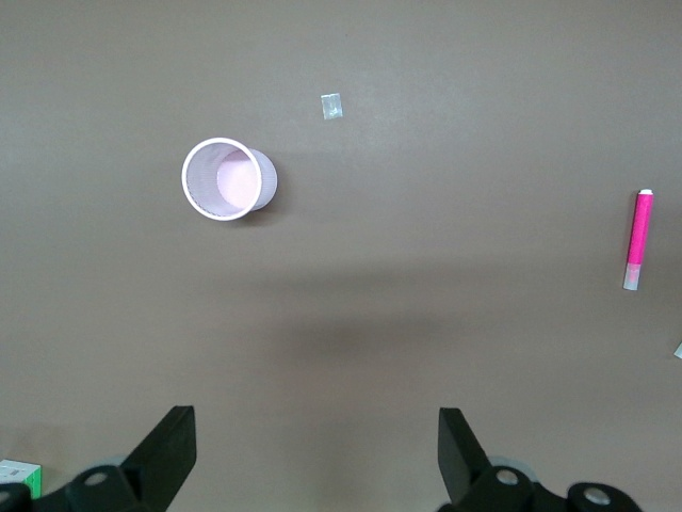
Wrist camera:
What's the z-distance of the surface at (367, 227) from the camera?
0.550 m or so.
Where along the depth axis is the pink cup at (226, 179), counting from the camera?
The pink cup at (226, 179) sits about 0.539 m away.
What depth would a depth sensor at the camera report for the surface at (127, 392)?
0.617 m or so.
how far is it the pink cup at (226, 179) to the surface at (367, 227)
The distance is about 0.195 m.
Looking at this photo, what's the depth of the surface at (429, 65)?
Looks like 0.505 m.
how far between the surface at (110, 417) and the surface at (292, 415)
Looks like 0.282 m.
